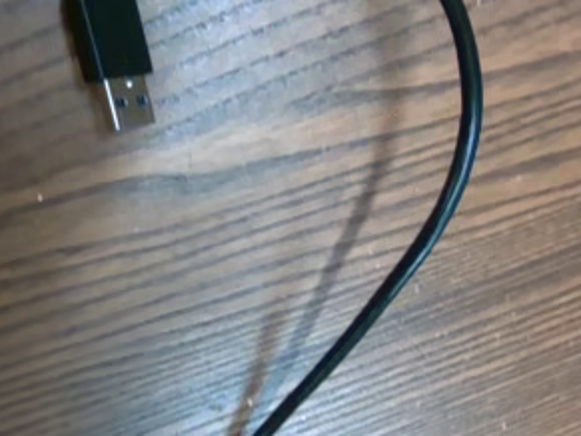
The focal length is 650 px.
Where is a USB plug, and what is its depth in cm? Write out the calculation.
Pixel: (106, 25)
Edges: (73, 34), (141, 16)
Span in the image = √((141 − 73)² + (34 − 16)²) = 70 px
Actual span ≈ 1.7 cm
Distance from the camera = focal length × actual span / span in the image = 650 × 1.7 / 70 = 15.8 cm
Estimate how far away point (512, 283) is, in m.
0.221
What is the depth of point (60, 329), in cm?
18.3
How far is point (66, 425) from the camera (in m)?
0.192
